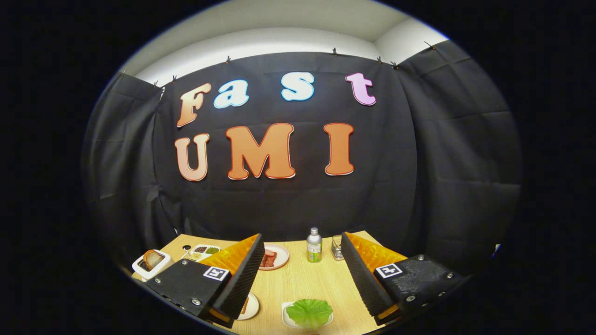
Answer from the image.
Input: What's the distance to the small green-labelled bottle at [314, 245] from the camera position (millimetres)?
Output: 523 millimetres, roughly.
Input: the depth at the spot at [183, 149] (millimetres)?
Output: 767 millimetres from the camera.
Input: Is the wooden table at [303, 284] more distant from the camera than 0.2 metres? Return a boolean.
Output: True
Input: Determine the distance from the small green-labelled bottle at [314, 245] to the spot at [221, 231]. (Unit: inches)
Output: The distance is about 26.1 inches.
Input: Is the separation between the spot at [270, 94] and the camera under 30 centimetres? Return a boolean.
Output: False
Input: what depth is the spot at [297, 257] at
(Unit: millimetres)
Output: Somewhere near 599 millimetres.
